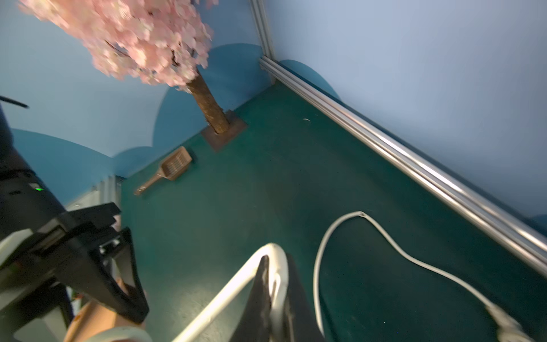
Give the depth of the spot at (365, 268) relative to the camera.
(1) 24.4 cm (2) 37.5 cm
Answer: (2) 37.5 cm
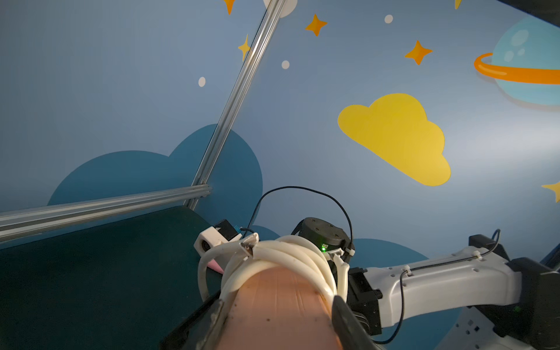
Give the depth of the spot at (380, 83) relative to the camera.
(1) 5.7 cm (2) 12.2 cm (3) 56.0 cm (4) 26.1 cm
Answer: (3) 56.0 cm
